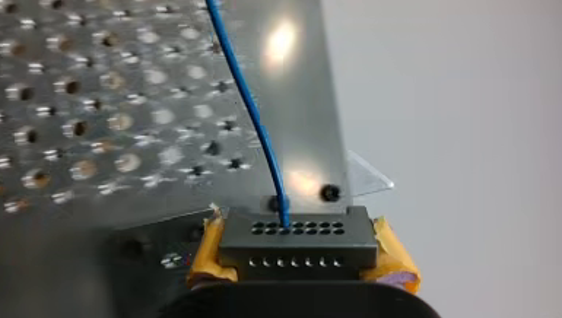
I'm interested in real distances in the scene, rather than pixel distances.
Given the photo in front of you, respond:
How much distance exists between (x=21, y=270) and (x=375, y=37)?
0.235 m

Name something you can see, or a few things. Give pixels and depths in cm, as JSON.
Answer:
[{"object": "connector", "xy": [294, 241], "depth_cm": 11.3}]

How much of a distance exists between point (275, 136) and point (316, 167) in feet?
0.092

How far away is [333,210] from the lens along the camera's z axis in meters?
0.240

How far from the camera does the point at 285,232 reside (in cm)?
11.8

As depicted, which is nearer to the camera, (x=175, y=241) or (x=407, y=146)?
(x=175, y=241)

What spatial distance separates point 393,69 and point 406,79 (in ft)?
0.037

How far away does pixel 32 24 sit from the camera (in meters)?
0.209

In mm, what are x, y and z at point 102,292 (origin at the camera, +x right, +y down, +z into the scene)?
(-84, 63, 209)

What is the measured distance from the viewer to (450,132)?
0.974 ft

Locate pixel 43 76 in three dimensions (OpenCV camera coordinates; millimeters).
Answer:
(-110, -38, 208)

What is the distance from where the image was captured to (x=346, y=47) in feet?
0.912

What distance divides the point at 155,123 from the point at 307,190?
85 mm

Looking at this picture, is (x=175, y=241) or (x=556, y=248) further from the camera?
(x=556, y=248)

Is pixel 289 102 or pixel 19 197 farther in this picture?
pixel 289 102

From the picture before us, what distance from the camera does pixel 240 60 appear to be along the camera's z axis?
0.231 metres

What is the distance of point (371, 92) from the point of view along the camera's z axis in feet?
0.921

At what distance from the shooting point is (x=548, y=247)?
31.7 centimetres
